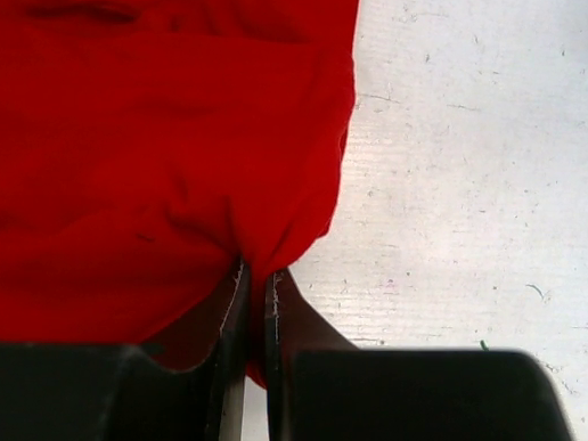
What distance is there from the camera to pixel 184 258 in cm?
19.7

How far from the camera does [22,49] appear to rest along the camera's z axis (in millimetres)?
197

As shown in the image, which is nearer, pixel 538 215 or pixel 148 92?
pixel 148 92

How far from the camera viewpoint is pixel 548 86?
10.16 inches

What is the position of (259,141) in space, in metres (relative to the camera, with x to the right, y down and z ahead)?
(-0.016, -0.035, 0.200)

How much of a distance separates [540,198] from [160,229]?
213mm

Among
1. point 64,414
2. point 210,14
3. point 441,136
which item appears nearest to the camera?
point 64,414

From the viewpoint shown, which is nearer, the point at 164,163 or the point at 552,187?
the point at 164,163

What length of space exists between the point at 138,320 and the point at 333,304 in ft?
0.337

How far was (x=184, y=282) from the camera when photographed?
20.1 centimetres

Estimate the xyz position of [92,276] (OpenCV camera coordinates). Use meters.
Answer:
(-0.091, 0.025, 0.197)

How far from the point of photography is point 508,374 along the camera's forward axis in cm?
3.3

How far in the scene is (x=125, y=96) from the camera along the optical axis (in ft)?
0.656

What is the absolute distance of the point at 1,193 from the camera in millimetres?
190

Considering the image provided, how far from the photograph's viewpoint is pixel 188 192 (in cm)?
19.3

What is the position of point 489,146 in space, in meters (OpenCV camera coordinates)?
(0.110, -0.042, 0.255)

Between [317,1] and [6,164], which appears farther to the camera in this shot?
[317,1]

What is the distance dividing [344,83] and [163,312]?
138 millimetres

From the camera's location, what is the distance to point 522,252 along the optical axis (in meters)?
0.262

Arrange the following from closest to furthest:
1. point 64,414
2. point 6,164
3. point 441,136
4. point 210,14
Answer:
point 64,414, point 6,164, point 210,14, point 441,136

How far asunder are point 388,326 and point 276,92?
0.141 m

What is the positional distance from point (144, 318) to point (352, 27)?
0.175 m

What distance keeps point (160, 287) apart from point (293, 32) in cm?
13.6
